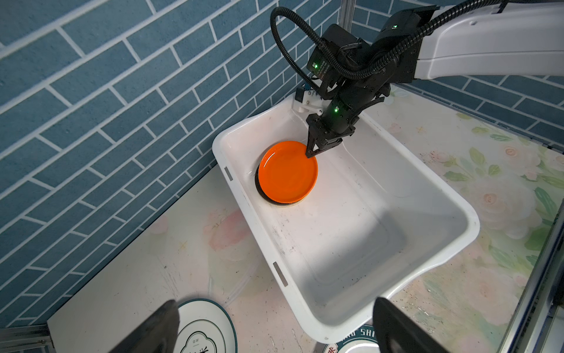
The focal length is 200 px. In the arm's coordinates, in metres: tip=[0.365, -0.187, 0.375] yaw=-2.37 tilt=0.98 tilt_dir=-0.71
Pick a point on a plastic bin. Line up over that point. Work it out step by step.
Plastic bin: pixel (380, 222)
Where the gripper would land: (292, 310)
Gap right in the picture ≈ 0.210 m
Gap up in the picture ≈ 0.164 m
Picture right, in the arm's axes = (cos(yaw), sin(yaw)) = (cos(-2.37), sin(-2.37)) = (-0.717, -0.697)
Picture up, in the arm's axes = (-sin(yaw), cos(yaw)) = (0.697, -0.717)
Move = gap right * picture right + gap up * picture up = 0.210 * (-0.717, -0.697) + 0.164 * (0.697, -0.717) = (-0.036, -0.264) m
New position = tip + move = (0.365, -0.187) + (-0.036, -0.264) = (0.329, -0.451) m
Distance to move = sqrt((-0.036)^2 + (-0.264)^2) = 0.266 m
Lined up already (within 0.02 m)? 0.266 >= 0.02, so no
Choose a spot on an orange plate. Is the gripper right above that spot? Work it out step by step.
Orange plate: pixel (286, 169)
Where the gripper would land: (292, 310)
Gap right in the picture ≈ -0.001 m
Gap up in the picture ≈ 0.300 m
Picture right, in the arm's axes = (cos(yaw), sin(yaw)) = (cos(-2.37), sin(-2.37)) = (-0.717, -0.697)
Picture up, in the arm's axes = (-sin(yaw), cos(yaw)) = (0.697, -0.717)
Move = gap right * picture right + gap up * picture up = -0.001 * (-0.717, -0.697) + 0.300 * (0.697, -0.717) = (0.210, -0.214) m
New position = tip + move = (0.365, -0.187) + (0.210, -0.214) = (0.575, -0.401) m
Distance to move = sqrt(0.210^2 + (-0.214)^2) = 0.300 m
Lined up (within 0.02 m)? 0.300 >= 0.02, so no
